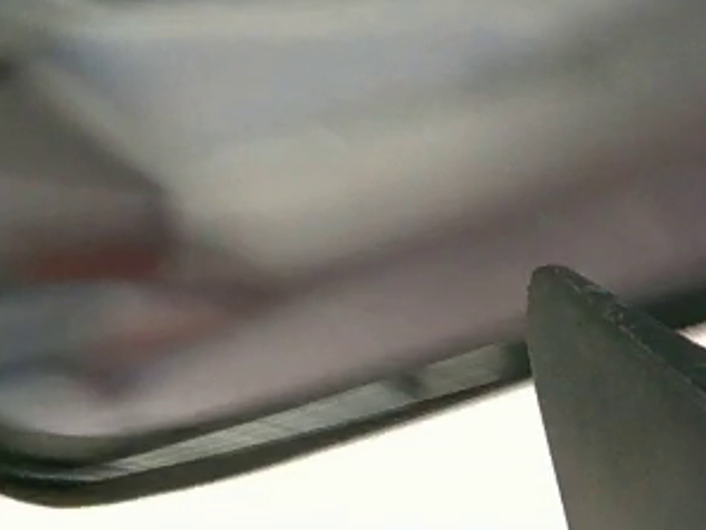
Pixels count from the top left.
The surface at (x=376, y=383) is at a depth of 20.9 centimeters.
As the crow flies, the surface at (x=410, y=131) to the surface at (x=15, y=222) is 13.2 centimeters.
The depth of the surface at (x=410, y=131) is 29.4 centimeters.
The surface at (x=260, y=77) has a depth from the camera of 30.4 centimeters.
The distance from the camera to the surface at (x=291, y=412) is 21.8 centimeters.
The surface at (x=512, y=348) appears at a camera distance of 19.9 centimeters.
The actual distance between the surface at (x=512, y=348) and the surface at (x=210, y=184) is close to 15.4 centimeters.
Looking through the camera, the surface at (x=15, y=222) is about 29.9 centimeters away.
